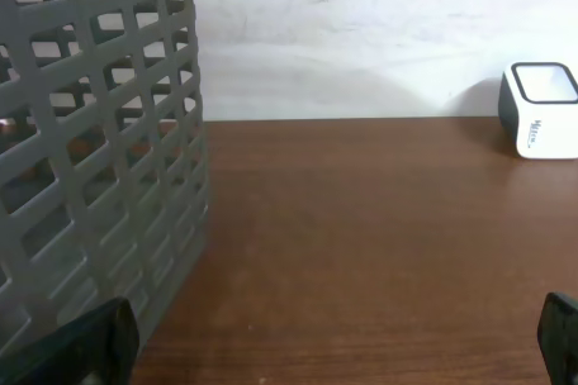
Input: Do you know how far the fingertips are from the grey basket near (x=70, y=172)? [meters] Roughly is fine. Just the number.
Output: 0.15
